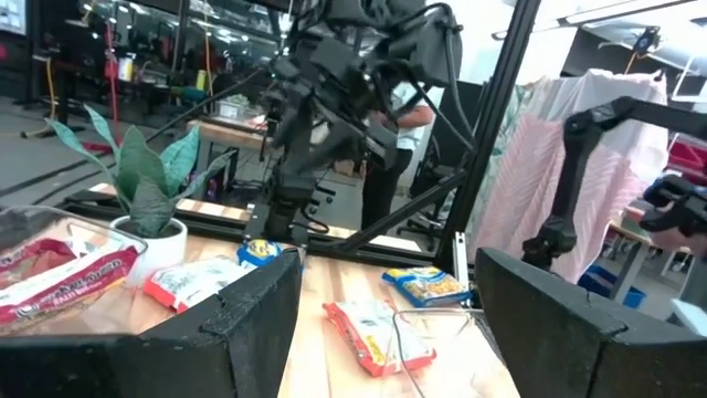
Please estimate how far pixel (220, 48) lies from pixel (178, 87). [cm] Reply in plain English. Approximately 60.8 cm.
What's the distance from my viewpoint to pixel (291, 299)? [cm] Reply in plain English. About 9.2 cm from the camera.
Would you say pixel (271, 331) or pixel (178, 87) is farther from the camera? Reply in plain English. I'd go with pixel (178, 87).
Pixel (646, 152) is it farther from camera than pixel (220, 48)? No.
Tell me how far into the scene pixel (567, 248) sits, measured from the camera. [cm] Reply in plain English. I'd estimate 84.4 cm.
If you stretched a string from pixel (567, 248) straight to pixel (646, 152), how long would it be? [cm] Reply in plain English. Estimated: 190.5 cm.
